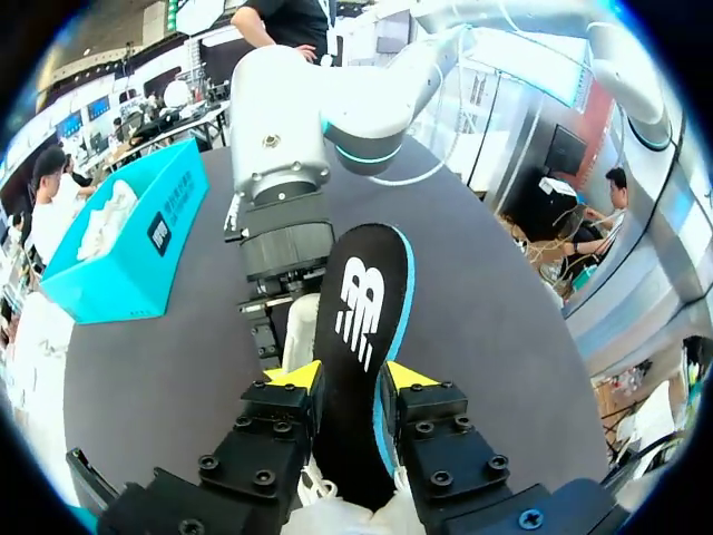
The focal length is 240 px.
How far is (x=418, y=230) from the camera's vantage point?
1.323ft

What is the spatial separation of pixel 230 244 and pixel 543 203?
2.052 meters

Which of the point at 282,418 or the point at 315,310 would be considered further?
the point at 315,310

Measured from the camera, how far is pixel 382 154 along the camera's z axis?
26.7 cm

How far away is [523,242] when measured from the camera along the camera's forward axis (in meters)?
1.517

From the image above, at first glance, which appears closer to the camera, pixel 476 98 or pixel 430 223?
pixel 430 223

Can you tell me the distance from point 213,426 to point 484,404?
316mm

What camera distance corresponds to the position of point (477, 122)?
1880 millimetres

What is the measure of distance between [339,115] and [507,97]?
2.361 meters

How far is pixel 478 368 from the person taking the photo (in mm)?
250

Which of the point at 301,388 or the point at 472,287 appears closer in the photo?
the point at 301,388

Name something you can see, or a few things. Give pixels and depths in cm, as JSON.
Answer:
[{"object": "black insole", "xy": [358, 334], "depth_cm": 12.0}]

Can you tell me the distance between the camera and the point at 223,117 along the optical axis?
149.5 cm

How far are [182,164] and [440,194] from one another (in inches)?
21.84

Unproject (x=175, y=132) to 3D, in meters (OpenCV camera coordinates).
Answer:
(-1.304, -1.026, 1.105)

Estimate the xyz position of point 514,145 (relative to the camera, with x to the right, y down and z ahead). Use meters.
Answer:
(1.153, -0.921, 1.227)

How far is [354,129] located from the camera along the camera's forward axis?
21.4cm

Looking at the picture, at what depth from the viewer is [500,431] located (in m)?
0.194
